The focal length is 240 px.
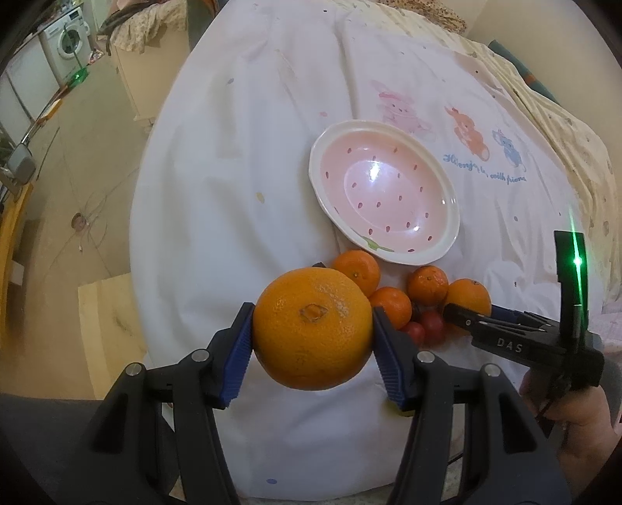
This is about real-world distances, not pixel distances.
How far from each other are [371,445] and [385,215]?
0.245 metres

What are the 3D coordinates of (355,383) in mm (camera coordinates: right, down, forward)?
(37, 114, 180)

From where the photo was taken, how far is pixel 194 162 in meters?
0.211

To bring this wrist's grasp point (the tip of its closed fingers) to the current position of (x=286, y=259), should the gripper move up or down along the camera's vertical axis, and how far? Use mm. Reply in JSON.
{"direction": "up", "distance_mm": 26}

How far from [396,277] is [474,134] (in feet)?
1.295

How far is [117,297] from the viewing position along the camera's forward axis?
17.78 inches

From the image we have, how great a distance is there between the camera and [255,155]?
0.224m

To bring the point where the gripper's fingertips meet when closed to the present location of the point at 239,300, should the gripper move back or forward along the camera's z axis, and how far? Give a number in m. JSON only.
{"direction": "forward", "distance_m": 0.051}

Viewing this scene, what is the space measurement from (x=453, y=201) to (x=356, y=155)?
141mm

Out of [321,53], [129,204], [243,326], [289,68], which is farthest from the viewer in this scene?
[129,204]

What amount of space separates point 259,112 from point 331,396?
12.17 inches

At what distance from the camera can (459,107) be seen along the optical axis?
403 millimetres

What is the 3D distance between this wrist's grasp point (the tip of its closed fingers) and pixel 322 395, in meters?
0.094

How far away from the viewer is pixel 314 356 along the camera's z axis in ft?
0.298

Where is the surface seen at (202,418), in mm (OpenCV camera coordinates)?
(-30, 47, 49)

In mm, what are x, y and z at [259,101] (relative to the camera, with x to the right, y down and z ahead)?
(-67, -188, 258)

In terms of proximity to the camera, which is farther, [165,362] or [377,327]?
[165,362]

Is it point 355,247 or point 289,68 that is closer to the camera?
point 355,247

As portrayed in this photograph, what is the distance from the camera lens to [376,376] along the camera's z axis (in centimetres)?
18.6

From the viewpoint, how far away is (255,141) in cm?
23.1

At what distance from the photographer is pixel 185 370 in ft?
0.220

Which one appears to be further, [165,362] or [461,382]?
[165,362]

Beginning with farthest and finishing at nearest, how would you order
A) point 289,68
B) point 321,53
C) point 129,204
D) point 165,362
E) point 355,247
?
point 129,204
point 321,53
point 289,68
point 355,247
point 165,362

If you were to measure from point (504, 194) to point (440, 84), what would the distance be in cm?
31.9

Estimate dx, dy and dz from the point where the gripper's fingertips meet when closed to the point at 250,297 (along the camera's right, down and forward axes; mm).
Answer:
(-50, 4, 55)

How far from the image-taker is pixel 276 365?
0.095 metres

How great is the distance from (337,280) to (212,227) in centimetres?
13.1
